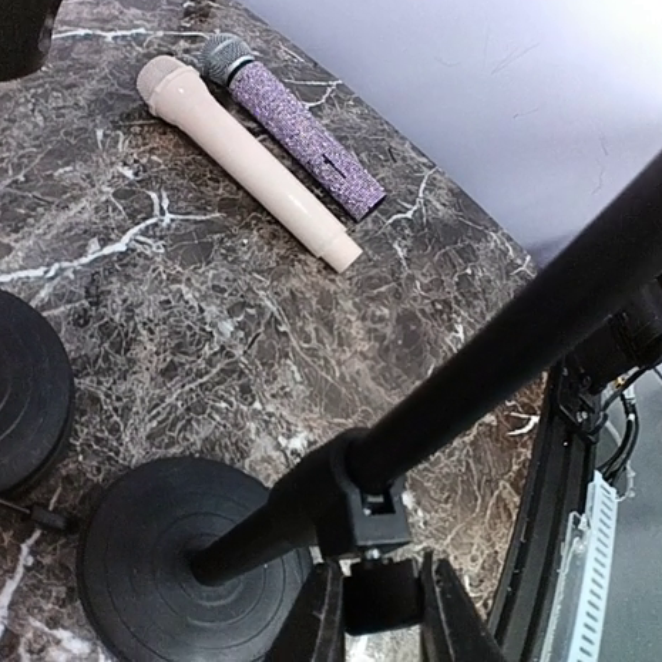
If something is placed just left of the purple glitter microphone at x=228, y=60 in the picture, is it on the side of the purple glitter microphone at x=228, y=60 that faces the base disc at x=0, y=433?
Answer: Yes
Rotate the picture 270 degrees clockwise. Does the purple glitter microphone at x=228, y=60 end up above or below the base disc?
Answer: Above
